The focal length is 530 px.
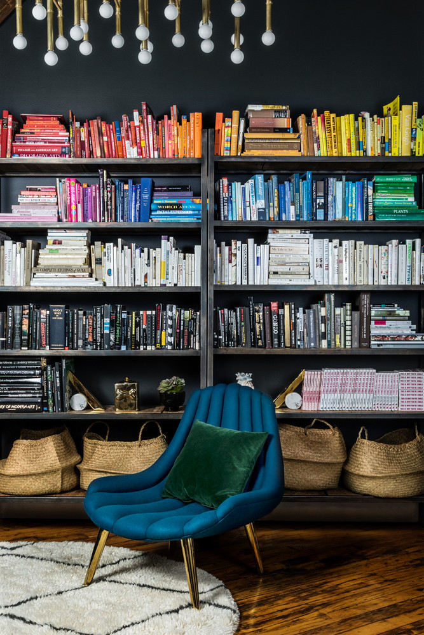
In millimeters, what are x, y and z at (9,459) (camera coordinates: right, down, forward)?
(-1176, 824, 3092)

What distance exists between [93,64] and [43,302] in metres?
1.57

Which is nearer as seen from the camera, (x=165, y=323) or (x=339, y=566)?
(x=339, y=566)

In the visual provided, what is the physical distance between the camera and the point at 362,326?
10.4 feet

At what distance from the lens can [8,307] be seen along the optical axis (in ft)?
10.4

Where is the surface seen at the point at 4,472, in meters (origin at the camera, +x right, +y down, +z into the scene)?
(-1.18, 0.89, 3.05)

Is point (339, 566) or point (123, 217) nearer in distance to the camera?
point (339, 566)

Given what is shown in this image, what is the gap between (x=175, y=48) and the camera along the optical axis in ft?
11.3

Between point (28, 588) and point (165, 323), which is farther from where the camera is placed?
point (165, 323)

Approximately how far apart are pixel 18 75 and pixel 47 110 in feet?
0.96

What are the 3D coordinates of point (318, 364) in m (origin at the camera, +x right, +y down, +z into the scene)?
(0.70, 0.31, 3.47)

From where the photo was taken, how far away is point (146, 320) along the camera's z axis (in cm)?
316

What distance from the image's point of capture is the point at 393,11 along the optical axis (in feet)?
11.2

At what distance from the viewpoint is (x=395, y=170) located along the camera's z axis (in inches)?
132

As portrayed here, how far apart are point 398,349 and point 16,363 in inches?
88.4

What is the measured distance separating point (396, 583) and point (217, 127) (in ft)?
8.38

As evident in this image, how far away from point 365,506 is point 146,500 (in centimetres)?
143

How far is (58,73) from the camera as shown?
3.44 metres

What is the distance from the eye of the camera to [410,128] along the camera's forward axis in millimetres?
3105

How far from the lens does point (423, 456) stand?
10.1 feet

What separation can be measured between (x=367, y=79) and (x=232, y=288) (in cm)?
164
